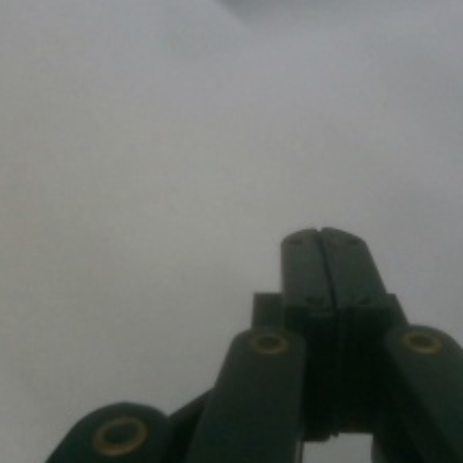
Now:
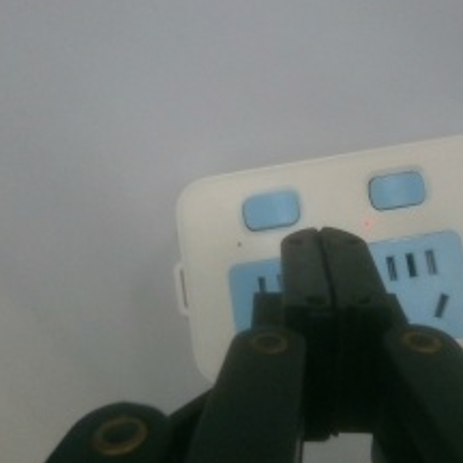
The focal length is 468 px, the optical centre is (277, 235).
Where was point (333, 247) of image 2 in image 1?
on the gripper
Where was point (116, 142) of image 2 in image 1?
out of view
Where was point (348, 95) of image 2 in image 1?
out of view
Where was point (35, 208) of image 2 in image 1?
out of view
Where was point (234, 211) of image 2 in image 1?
out of view
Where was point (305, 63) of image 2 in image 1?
out of view
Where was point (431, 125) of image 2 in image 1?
out of view
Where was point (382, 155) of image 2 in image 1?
out of view
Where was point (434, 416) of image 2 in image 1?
on the gripper
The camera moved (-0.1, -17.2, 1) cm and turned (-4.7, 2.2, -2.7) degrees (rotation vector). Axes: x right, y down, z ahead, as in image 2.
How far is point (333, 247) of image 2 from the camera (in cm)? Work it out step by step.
Same point in image 1: it moves with the camera, so can't triangulate
Depth ≈ 10.8 cm
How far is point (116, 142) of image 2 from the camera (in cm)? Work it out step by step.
Same point in image 1: out of view, so can't triangulate
Depth ≈ 19.3 cm
